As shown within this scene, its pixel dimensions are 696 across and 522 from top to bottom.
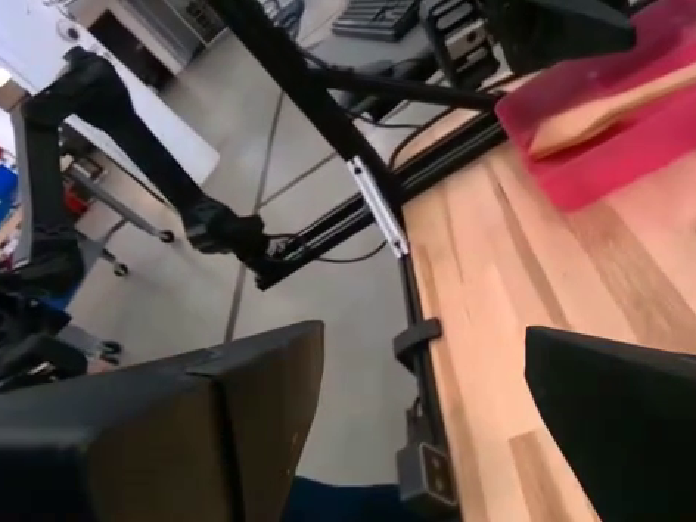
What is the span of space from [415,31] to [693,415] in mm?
1029

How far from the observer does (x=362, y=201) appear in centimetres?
76.9

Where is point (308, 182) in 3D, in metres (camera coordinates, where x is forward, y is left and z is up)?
(3.304, 0.259, 0.538)

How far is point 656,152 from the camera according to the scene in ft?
1.469

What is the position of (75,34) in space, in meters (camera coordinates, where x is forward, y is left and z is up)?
(3.815, 2.072, 1.733)

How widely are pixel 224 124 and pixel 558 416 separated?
587.3cm

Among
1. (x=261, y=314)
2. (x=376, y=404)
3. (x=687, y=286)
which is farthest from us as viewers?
(x=261, y=314)

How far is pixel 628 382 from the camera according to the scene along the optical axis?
0.228 feet

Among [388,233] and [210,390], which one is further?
[388,233]

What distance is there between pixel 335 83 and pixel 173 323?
2.822 metres

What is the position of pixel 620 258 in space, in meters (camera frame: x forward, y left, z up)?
(0.429, -0.255, 0.002)

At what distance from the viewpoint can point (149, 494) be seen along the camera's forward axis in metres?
0.048

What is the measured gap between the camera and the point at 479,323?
19.33 inches

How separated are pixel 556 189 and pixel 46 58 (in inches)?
167.85

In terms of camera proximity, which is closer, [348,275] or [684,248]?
[684,248]

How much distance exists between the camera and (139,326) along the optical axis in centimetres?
346.9

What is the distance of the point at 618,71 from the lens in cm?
56.8

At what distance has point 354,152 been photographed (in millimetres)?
669

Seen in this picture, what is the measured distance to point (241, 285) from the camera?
2894mm

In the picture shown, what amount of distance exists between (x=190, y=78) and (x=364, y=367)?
5.715 meters

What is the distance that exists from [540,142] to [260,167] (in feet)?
12.214

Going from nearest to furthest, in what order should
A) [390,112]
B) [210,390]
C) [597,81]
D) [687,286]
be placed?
1. [210,390]
2. [687,286]
3. [597,81]
4. [390,112]

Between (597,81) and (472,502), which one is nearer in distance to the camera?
(472,502)
